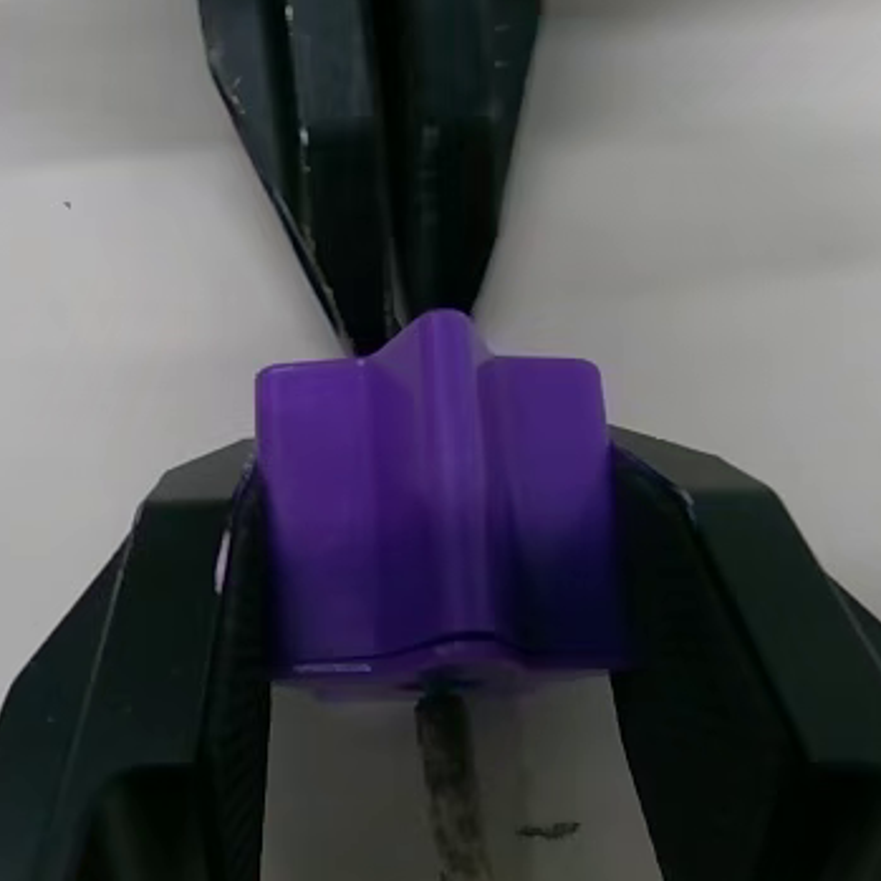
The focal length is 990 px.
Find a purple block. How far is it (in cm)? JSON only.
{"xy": [430, 468], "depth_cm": 7.9}
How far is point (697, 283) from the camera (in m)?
0.117
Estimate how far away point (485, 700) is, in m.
0.097
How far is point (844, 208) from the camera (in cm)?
12.1
